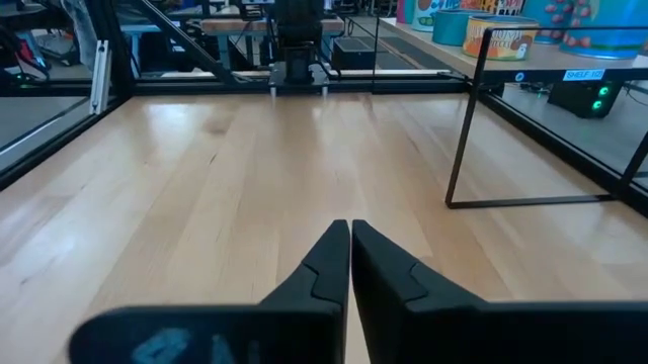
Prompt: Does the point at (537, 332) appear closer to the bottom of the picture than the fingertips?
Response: yes

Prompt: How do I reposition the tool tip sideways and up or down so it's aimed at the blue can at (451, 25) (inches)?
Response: 5.2 inches to the right, 3.5 inches up

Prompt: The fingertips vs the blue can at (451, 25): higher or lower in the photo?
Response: lower

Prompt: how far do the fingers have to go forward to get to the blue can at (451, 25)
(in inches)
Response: 12.1 inches

